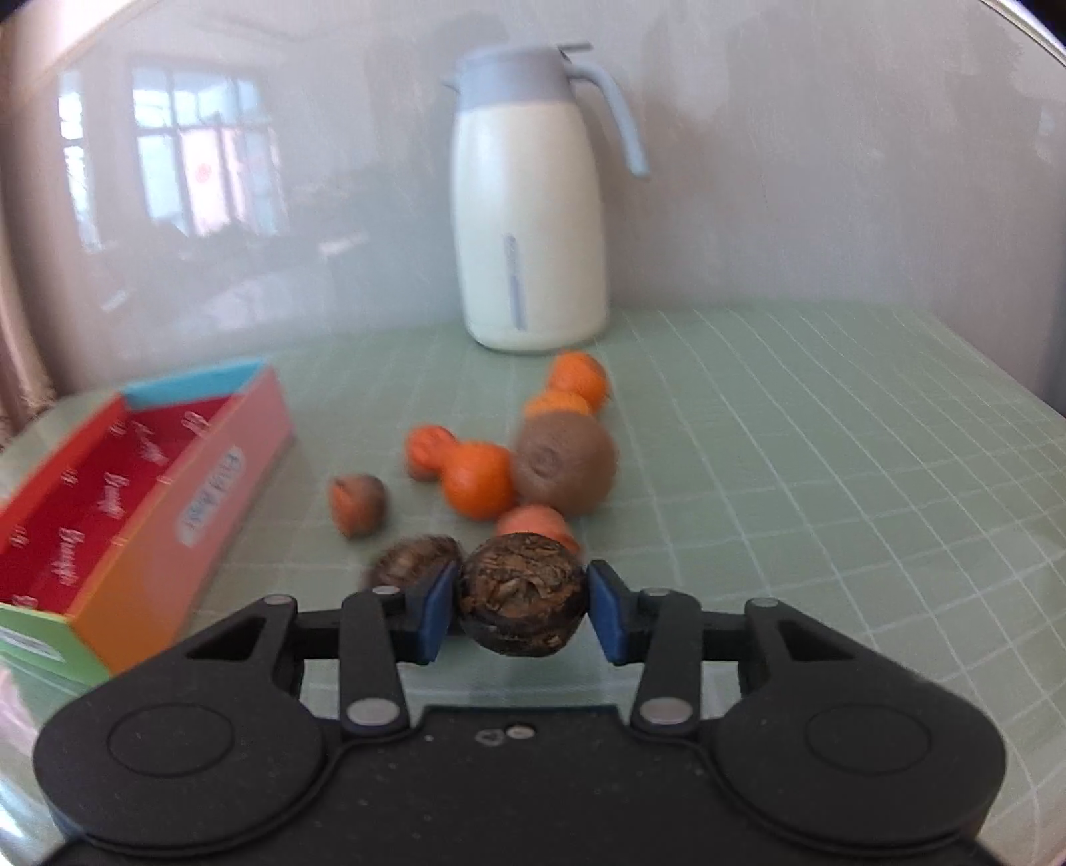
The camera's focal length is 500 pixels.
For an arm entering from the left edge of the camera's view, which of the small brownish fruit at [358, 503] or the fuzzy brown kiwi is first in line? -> The small brownish fruit
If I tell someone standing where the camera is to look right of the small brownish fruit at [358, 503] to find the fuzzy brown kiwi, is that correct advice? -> Yes
